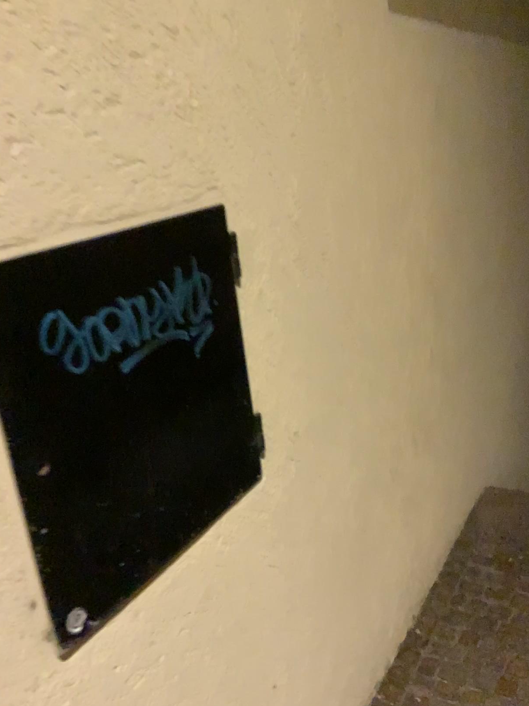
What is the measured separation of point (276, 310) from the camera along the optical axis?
1.35 m

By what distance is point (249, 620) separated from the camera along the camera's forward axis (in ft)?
4.32

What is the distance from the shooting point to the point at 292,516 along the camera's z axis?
1.43 m

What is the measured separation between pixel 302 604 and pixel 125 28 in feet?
3.77

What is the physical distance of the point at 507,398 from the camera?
129 inches

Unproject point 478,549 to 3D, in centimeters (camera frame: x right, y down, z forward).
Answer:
(73, 67, 239)

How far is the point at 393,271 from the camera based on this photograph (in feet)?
6.15

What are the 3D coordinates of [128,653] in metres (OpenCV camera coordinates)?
(-0.20, 0.44, 1.03)

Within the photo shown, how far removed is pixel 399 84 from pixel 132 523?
145cm

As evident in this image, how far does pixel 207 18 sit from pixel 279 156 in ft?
0.98

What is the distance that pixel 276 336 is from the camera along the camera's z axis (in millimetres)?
1352

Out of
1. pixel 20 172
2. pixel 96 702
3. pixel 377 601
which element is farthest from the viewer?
pixel 377 601

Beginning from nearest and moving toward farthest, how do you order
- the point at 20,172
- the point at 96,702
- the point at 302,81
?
the point at 20,172 → the point at 96,702 → the point at 302,81

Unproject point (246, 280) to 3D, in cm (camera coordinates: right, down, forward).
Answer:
(-3, -13, 125)

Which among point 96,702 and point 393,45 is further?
point 393,45

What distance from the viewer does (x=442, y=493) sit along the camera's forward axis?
7.67 ft

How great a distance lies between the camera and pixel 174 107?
3.44 ft

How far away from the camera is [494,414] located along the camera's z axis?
298cm

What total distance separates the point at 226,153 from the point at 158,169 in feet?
0.62

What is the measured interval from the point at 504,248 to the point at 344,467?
180 cm

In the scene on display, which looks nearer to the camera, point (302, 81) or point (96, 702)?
point (96, 702)

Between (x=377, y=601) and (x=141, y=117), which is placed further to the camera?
(x=377, y=601)

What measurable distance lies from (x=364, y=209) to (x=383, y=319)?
0.98ft
